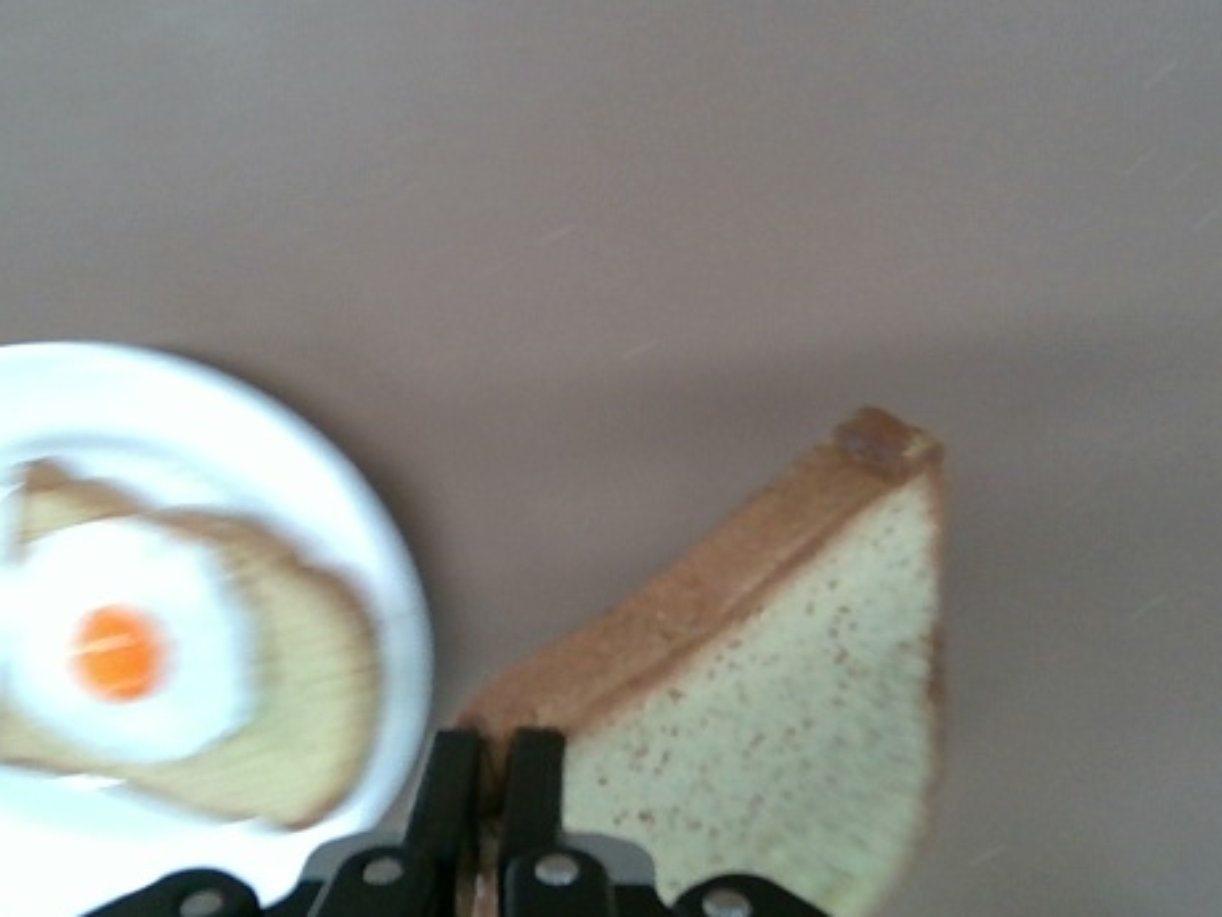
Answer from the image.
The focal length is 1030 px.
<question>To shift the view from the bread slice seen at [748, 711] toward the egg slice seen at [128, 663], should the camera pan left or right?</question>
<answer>Left.</answer>
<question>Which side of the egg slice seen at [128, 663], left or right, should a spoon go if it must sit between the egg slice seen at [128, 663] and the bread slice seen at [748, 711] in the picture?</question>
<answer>Right.</answer>
